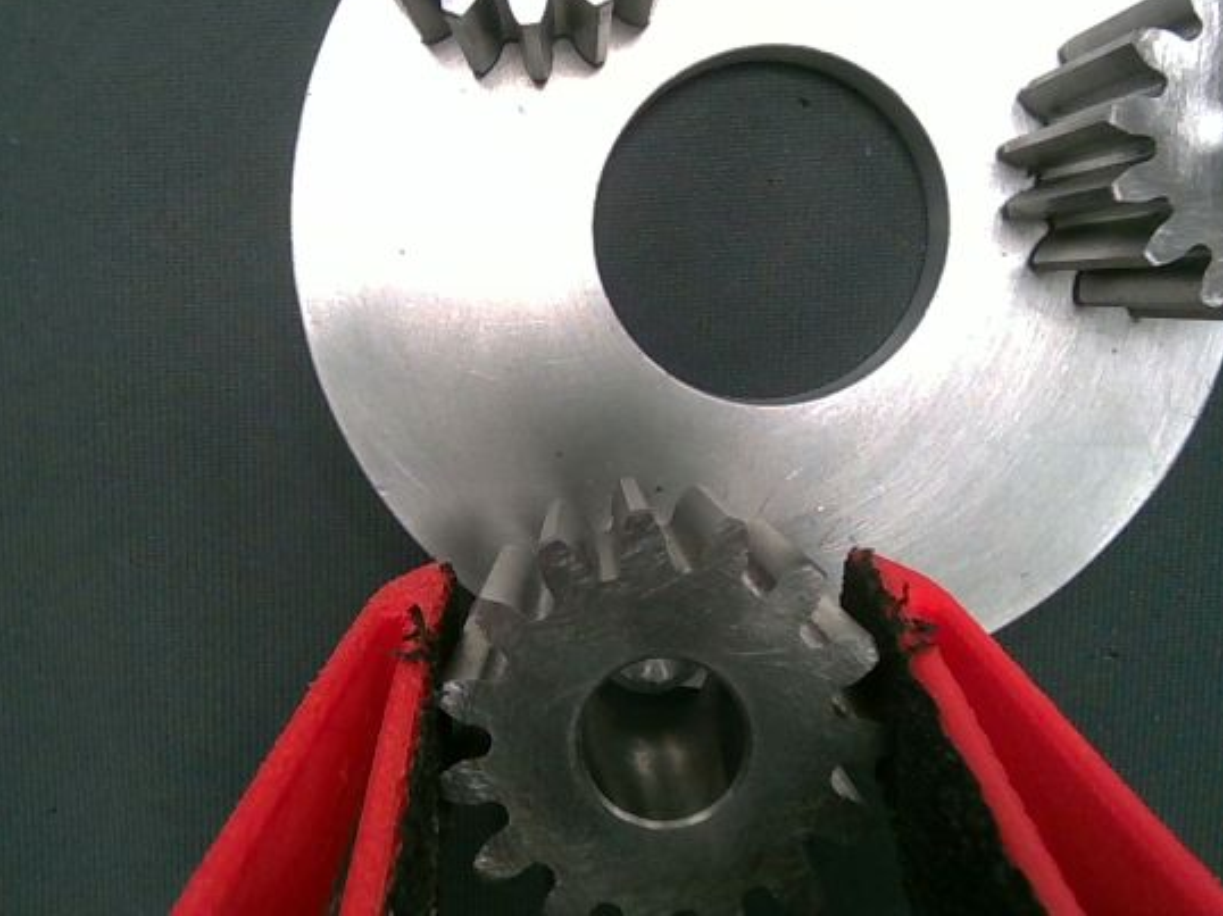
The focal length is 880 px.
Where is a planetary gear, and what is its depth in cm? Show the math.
Location: (1160, 160)
Opposite edges: (1147, 1), (1147, 314)
Span in the image = 314 − 1 = 313 px
True span ≈ 3.7 cm
Depth = focal length × true span ÷ span in the image = 880 × 3.7 ÷ 313 = 10.4 cm
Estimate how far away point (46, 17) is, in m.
0.13
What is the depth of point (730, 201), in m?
0.13
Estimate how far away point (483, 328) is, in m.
0.12
